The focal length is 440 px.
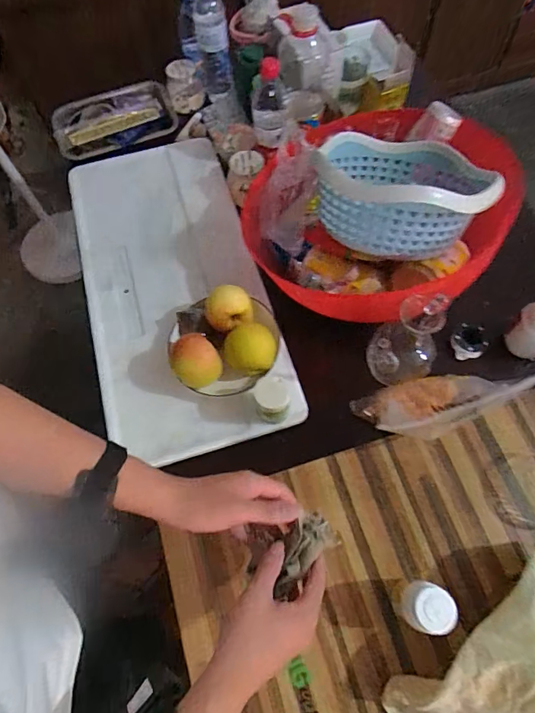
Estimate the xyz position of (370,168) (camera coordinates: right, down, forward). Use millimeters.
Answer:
(172, -315, 745)

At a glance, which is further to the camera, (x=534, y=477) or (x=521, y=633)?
(x=534, y=477)

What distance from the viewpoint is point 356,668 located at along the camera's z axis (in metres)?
0.544

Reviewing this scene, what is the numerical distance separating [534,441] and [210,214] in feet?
2.184

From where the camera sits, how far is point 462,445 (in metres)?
0.649

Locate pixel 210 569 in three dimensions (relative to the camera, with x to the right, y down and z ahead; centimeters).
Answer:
(-7.7, 28.7, 60.1)

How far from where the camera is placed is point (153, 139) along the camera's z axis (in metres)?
0.926

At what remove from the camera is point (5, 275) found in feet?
5.706

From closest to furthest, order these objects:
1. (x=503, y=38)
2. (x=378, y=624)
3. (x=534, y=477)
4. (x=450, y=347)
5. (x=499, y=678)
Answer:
(x=499, y=678)
(x=378, y=624)
(x=534, y=477)
(x=450, y=347)
(x=503, y=38)

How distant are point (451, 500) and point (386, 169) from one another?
0.534 meters

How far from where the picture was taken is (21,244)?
5.688ft

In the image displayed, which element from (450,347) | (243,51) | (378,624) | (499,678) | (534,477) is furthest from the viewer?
(243,51)

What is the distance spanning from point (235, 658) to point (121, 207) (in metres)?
0.776

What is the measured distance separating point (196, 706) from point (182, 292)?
59.0 centimetres

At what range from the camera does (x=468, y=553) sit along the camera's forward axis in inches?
23.52

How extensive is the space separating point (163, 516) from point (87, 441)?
0.102 meters

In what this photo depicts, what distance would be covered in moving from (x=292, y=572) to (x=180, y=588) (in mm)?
221

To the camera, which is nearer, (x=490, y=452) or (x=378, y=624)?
(x=378, y=624)

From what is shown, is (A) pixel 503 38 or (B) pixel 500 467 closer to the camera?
(B) pixel 500 467

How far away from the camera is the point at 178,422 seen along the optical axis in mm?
675

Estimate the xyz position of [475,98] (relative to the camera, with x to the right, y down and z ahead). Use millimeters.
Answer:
(926, -1151, 1980)

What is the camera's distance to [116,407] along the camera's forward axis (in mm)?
689

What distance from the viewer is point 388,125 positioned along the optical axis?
0.795 m
